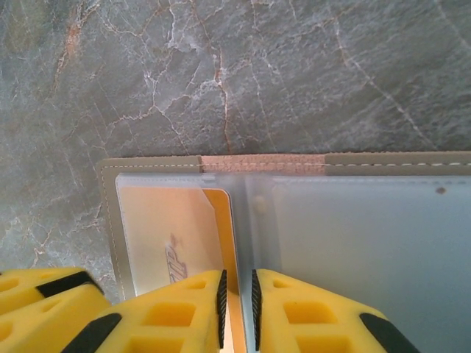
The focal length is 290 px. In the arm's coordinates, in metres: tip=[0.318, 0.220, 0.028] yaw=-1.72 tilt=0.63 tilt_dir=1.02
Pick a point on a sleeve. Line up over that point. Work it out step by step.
Sleeve: pixel (227, 228)
Spot straight below the gripper: (240, 281)
Gap right in the picture ≈ -0.005 m
Gap up in the picture ≈ 0.018 m
Picture right, in the arm's axes = (cos(yaw), sin(yaw)) = (cos(-1.72), sin(-1.72)) = (-0.149, -0.989)
Picture up, in the arm's axes = (-sin(yaw), cos(yaw)) = (0.989, -0.149)
Move = gap right × picture right + gap up × picture up = -0.005 × (-0.149, -0.989) + 0.018 × (0.989, -0.149) = (0.019, 0.002) m
Target = tip + move = (0.318, 0.220) + (0.019, 0.002) = (0.337, 0.222) m
Length of the move = √(0.019² + 0.002²) = 0.019 m
Lined up before moving (within 0.02 m)? 0.019 < 0.02, so yes
